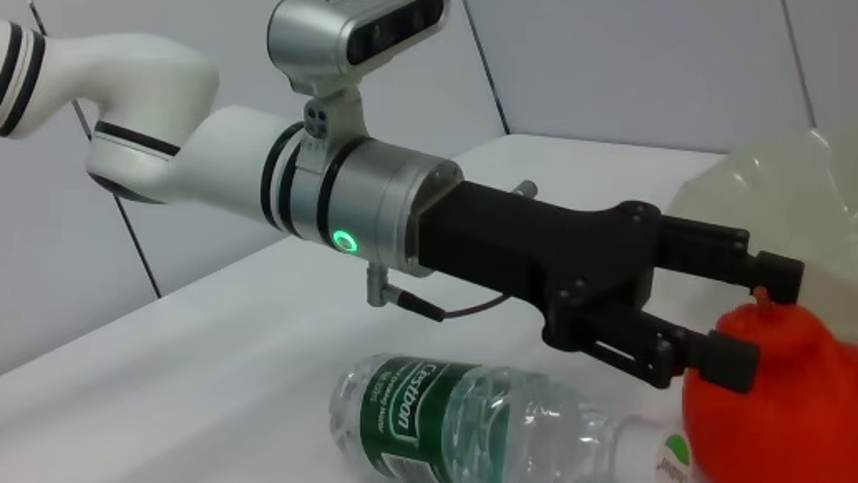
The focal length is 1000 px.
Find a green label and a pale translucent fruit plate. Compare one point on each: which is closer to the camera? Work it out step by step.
Green label: pixel (405, 397), depth ≈ 46.8 cm
Pale translucent fruit plate: pixel (789, 190), depth ≈ 59.9 cm
Depths: 46.8 < 59.9
Closer to the camera: green label
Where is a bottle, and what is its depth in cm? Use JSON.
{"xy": [510, 439], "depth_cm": 42.4}
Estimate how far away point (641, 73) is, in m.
0.840
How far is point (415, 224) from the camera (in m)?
0.457
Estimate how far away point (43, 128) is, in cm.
91.0
